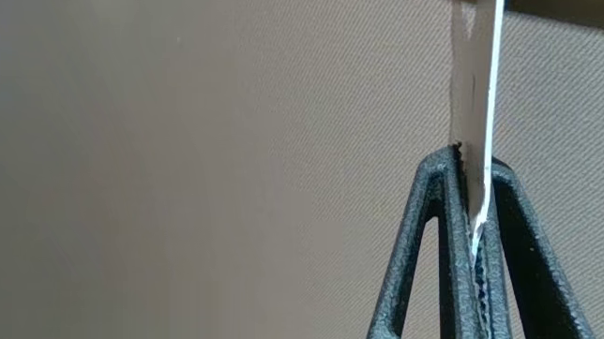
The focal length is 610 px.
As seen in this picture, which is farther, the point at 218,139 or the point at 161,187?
the point at 161,187

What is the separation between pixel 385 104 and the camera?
22.4cm

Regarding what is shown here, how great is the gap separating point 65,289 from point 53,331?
112 mm

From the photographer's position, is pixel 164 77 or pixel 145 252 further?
pixel 145 252

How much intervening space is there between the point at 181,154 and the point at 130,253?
0.452 ft

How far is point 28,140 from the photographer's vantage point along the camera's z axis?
1.689ft

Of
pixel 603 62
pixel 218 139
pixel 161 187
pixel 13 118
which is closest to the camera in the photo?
pixel 603 62

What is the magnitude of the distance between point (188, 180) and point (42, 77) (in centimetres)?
15.3

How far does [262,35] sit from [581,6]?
18.4cm

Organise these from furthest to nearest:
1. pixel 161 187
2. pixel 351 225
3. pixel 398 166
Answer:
pixel 161 187 > pixel 351 225 > pixel 398 166

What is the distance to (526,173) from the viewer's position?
18.9cm

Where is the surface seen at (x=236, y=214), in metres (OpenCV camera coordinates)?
(-0.033, 0.024, 0.332)

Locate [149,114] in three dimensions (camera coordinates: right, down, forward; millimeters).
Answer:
(-82, -30, 357)

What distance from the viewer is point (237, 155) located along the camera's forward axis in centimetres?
30.9

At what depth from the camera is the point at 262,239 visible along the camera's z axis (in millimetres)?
323

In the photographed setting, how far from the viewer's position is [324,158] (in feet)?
0.859

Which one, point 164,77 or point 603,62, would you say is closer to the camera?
point 603,62

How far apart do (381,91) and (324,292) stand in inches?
4.72

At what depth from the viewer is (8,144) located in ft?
1.808

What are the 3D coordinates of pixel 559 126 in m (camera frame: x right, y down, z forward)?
(0.077, -0.013, 0.175)

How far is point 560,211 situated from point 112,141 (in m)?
0.298

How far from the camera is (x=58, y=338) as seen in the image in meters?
0.684

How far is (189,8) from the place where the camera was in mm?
288
